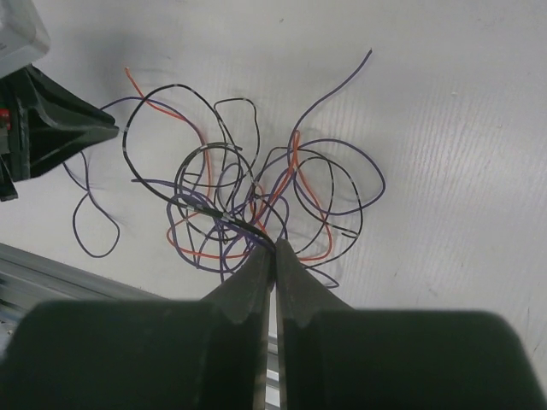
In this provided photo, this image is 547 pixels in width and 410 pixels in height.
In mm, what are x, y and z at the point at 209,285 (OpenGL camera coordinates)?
(-62, -73, -318)

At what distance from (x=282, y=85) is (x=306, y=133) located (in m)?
0.04

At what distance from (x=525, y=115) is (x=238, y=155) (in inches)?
7.98

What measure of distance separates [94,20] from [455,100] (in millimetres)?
302

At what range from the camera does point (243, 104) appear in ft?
0.88

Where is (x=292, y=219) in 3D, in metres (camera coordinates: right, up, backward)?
(0.015, -0.008, -0.276)

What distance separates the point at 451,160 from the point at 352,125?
2.86 inches

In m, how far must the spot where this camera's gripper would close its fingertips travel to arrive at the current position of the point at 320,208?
0.12

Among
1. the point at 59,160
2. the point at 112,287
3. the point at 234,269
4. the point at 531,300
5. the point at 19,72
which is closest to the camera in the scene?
the point at 19,72

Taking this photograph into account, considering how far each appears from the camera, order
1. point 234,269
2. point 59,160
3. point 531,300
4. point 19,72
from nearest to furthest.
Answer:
point 19,72 → point 531,300 → point 59,160 → point 234,269

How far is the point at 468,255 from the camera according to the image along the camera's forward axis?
0.24 meters

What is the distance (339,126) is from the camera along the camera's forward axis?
24.8cm

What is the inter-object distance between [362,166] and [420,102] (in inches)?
2.29

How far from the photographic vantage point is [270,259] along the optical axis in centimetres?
12.4

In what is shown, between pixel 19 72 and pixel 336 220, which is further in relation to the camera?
pixel 336 220

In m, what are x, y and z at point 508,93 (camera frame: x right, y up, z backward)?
(0.150, 0.075, -0.212)

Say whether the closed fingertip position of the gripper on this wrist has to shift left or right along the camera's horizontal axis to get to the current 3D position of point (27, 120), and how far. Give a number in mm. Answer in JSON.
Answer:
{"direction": "left", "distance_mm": 143}

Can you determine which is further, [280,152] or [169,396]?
[280,152]

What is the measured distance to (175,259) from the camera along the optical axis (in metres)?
0.32

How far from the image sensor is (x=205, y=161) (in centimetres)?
28.8

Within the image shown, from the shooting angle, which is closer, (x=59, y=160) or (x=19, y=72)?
(x=19, y=72)

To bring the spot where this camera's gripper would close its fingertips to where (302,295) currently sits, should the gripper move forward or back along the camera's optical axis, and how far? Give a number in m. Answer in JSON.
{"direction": "back", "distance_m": 0.066}

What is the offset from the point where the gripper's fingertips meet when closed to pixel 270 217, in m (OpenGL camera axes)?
(-0.002, 0.011, -0.133)

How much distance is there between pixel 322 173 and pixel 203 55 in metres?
0.14

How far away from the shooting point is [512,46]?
20.6cm

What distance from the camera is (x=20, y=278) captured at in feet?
1.31

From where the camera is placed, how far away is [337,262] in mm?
273
